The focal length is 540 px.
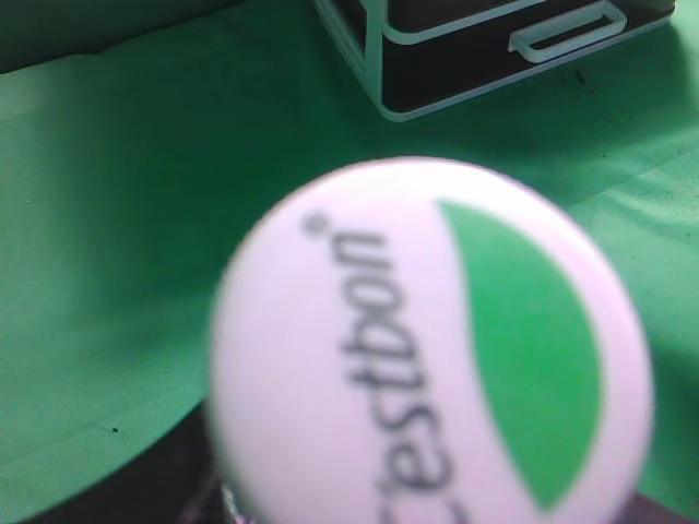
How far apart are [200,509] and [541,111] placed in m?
0.525

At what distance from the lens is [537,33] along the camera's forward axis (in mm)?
487

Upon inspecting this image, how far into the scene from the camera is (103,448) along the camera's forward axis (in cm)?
38.4

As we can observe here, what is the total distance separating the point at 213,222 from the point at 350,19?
9.39 inches

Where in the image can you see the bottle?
(431, 349)

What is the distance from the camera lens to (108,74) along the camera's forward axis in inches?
21.99

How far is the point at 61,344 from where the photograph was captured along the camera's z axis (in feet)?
1.382

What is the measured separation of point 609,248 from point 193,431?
1.430ft

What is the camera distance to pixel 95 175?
498 millimetres

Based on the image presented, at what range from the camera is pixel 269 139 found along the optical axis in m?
0.516

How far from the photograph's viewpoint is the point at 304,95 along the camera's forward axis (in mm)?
542

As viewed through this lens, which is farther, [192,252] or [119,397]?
[192,252]

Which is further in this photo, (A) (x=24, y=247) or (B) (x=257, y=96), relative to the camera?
(B) (x=257, y=96)

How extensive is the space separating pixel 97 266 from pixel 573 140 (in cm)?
43.8

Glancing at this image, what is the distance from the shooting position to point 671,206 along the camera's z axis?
1.527 ft

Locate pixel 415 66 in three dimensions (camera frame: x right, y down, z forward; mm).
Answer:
(58, -157, 474)

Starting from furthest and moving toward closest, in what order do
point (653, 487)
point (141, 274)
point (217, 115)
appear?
point (217, 115), point (141, 274), point (653, 487)

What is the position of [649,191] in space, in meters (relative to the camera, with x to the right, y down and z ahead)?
(0.262, -0.046, 0.473)
